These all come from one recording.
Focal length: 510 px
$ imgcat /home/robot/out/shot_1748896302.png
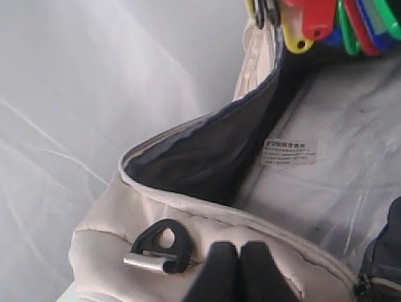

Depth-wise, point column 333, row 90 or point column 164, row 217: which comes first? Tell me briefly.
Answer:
The closer one is point column 164, row 217.
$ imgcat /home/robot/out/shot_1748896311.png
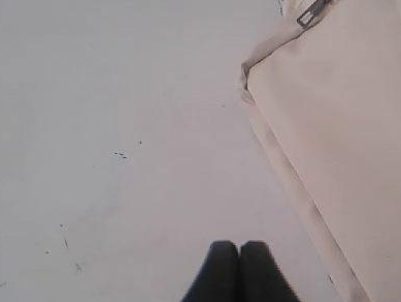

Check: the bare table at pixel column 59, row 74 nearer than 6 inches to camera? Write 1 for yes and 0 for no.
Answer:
0
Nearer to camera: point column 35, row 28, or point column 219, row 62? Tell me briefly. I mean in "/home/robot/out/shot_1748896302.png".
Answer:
Closer: point column 35, row 28
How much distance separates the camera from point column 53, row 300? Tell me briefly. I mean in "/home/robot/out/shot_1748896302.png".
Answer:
I'd estimate 32.1 inches.
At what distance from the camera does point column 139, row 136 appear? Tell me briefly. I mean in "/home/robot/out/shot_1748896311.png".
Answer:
Maybe 13.0 inches.
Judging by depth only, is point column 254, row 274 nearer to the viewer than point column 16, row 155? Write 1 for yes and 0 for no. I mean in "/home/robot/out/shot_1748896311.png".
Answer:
1
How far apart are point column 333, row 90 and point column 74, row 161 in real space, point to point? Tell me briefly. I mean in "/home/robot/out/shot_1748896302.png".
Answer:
I'd say 17.4 inches.
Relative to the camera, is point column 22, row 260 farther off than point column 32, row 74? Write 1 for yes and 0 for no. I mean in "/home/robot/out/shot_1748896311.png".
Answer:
0
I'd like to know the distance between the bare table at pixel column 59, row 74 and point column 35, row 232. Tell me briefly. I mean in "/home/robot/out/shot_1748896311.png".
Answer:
About 5.6 inches.
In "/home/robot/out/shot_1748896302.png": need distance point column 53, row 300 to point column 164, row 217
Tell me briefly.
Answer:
I get 22.8 inches.
